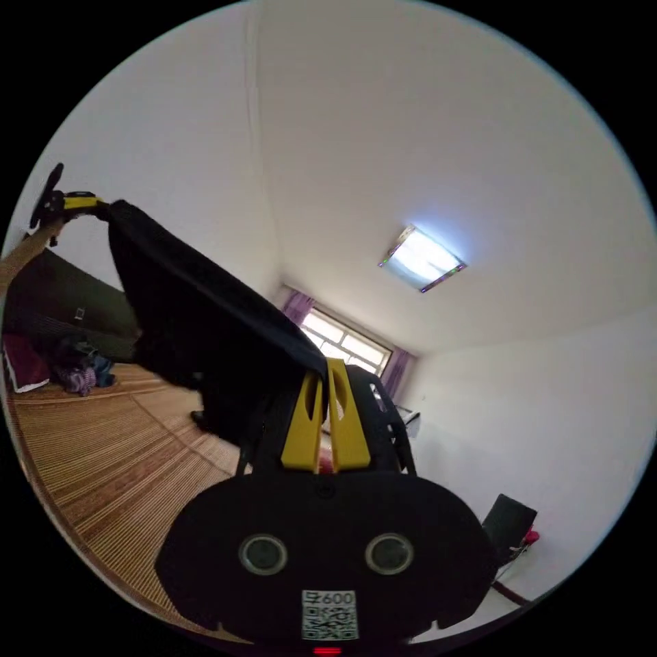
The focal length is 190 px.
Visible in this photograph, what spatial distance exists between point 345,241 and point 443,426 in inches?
143.62

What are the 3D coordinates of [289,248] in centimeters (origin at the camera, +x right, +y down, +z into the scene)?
(-67.5, -161.9, 332.6)

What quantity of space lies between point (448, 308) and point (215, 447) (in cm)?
336.9

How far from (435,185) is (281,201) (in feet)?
6.366

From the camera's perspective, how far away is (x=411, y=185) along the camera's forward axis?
4.312 ft

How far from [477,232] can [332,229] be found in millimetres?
1769

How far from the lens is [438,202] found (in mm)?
1325

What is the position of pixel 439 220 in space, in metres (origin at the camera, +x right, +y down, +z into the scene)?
(1.101, -1.120, 1.489)

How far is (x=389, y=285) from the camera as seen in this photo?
2.997 m

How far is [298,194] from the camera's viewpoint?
201.2 cm

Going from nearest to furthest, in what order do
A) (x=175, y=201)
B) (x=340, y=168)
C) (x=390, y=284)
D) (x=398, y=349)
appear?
1. (x=175, y=201)
2. (x=340, y=168)
3. (x=390, y=284)
4. (x=398, y=349)

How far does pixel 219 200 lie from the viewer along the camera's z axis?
1549mm

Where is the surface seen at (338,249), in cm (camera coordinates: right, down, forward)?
(19.0, -130.6, 275.7)

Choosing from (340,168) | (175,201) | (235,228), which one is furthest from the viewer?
(235,228)

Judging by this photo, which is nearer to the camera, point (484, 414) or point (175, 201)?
point (175, 201)

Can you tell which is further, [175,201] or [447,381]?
[447,381]

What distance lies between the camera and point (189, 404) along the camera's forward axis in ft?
4.627

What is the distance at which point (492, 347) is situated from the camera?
9.152 feet

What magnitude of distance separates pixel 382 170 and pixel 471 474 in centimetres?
391.2

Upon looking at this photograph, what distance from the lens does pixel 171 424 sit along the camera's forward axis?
1.009 m

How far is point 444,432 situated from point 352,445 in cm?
401.9

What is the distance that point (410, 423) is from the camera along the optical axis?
2984 millimetres

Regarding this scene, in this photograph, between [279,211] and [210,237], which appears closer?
[210,237]
